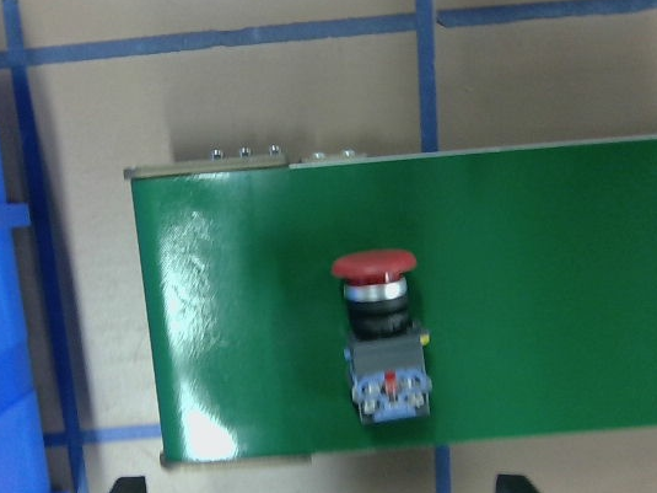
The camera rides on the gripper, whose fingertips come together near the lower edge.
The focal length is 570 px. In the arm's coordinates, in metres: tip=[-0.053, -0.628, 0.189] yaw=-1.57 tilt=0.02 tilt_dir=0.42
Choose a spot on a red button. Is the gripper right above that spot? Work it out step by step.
Red button: pixel (375, 267)
Where the gripper would land: (311, 371)
Offset right in the image: about 0.031 m
Offset up in the image: about 0.054 m
Image right, in the arm's axes = (cos(yaw), sin(yaw)) = (cos(-1.57), sin(-1.57)) = (0.001, -1.000)
Image up, in the arm's axes = (-sin(yaw), cos(yaw)) = (1.000, 0.001)
Move = offset right * image right + offset up * image up = 0.031 * (0.001, -1.000) + 0.054 * (1.000, 0.001) = (0.054, -0.031) m
New position = tip + move = (-0.053, -0.628) + (0.054, -0.031) = (0.001, -0.659) m
Distance to move = sqrt(0.054^2 + (-0.031)^2) = 0.062 m
Lined up (within 0.02 m)? 0.062 >= 0.02, so no
